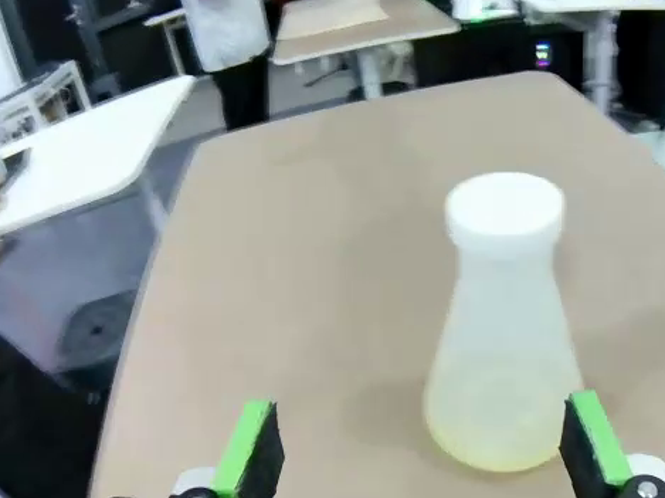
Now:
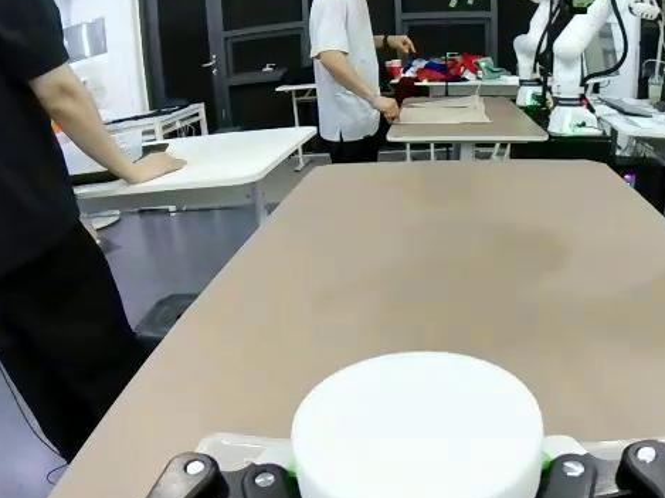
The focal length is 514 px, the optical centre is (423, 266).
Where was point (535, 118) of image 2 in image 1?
[435, 3]
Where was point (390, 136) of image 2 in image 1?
[278, 58]
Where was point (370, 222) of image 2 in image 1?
[290, 241]
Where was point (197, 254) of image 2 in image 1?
[103, 224]
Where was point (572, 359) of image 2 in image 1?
hidden
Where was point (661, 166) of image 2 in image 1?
[573, 32]
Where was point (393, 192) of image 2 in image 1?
[306, 174]
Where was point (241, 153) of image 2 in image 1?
[113, 139]
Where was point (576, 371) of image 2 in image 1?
hidden
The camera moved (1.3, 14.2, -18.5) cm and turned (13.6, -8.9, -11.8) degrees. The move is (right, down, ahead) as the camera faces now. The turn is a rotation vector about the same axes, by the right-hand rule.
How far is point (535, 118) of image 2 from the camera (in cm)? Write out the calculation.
Match in image 1: (435, 3)
Lens distortion: too large to triangulate
Depth: about 220.4 cm
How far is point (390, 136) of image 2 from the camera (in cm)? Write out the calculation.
Match in image 1: (278, 58)
Lens distortion: too large to triangulate
Depth: about 184.8 cm
